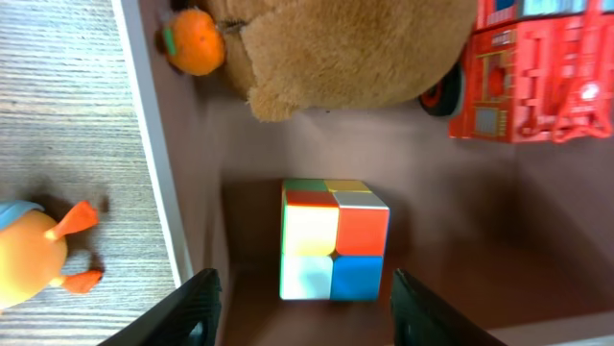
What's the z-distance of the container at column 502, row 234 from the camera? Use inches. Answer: 8.3in
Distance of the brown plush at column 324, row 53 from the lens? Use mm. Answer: 104mm
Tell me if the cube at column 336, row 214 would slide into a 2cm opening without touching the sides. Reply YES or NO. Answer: NO
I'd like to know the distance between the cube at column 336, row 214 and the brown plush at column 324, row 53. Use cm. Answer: 7.2cm
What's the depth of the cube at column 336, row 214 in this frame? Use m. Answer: 0.145m
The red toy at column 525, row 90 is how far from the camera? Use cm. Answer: 12.2cm
